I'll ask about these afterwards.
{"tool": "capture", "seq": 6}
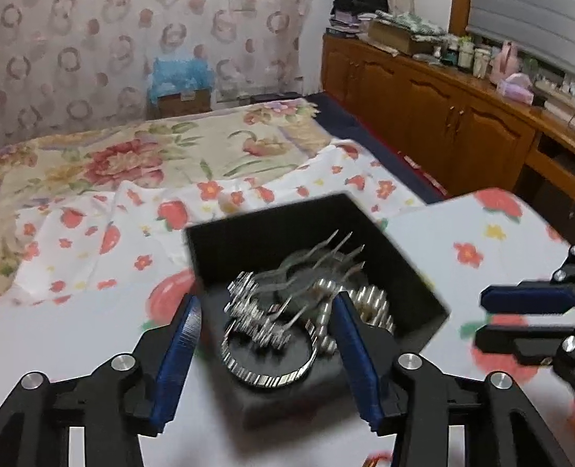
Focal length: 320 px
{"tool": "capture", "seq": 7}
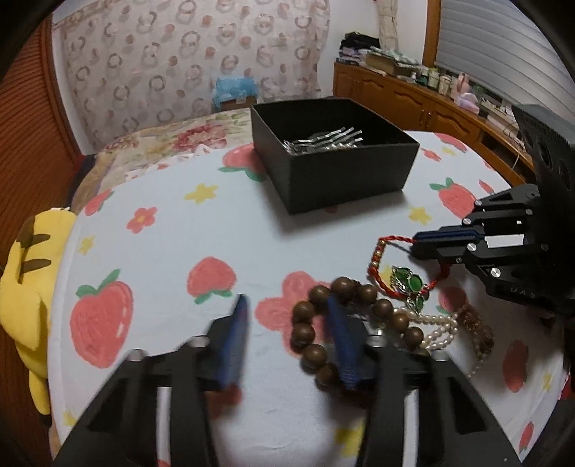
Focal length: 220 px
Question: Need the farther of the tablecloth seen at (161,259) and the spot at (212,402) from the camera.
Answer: the tablecloth seen at (161,259)

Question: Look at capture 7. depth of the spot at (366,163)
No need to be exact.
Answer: 6 inches

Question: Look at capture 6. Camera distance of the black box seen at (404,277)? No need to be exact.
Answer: 8 inches

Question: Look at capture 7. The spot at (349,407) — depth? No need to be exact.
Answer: 4 inches

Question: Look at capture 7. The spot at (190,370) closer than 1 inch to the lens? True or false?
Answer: false

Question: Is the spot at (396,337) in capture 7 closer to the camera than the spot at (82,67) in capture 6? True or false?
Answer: true

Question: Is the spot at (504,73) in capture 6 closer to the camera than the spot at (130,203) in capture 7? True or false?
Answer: false

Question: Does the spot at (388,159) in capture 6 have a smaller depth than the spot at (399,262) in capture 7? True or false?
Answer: false

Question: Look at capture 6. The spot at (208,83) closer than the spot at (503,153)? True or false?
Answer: false

